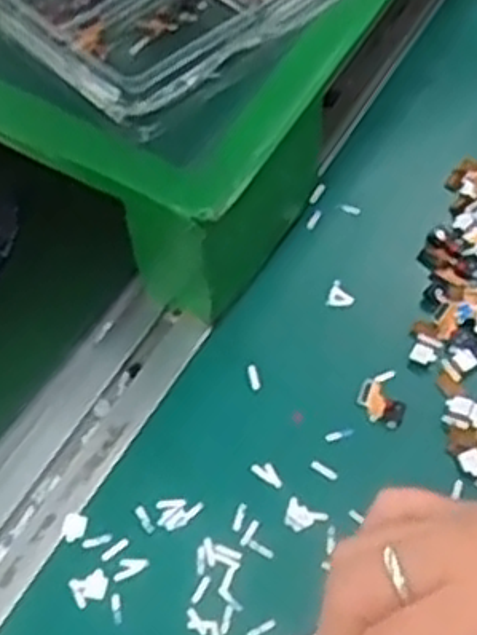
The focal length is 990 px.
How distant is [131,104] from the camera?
383mm

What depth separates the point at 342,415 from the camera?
16.58 inches

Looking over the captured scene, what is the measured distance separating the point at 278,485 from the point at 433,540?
4.71 inches

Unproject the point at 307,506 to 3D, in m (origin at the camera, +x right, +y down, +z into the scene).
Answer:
(0.028, 0.076, 0.399)

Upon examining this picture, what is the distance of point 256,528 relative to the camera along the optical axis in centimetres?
39.6

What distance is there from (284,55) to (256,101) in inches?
1.00

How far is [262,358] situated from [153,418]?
0.180 ft

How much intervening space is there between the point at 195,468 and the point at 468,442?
11.3cm

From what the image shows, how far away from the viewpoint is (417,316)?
440mm

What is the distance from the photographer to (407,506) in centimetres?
33.0

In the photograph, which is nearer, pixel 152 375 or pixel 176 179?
pixel 176 179

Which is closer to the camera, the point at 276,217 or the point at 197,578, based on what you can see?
the point at 197,578

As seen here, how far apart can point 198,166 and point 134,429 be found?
11.3 cm

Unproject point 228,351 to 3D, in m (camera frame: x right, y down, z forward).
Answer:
(-0.004, 0.015, 0.436)

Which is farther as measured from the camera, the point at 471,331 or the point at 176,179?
the point at 471,331

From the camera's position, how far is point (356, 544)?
0.311 metres

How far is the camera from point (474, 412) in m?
0.412

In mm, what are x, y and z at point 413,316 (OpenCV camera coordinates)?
(79, 0, 441)

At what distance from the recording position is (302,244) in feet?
1.533

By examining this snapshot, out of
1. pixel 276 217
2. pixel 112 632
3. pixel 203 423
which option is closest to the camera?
pixel 112 632

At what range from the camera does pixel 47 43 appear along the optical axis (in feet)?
1.318

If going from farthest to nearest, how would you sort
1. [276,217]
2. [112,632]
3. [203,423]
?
1. [276,217]
2. [203,423]
3. [112,632]

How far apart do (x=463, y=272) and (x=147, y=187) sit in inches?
6.34
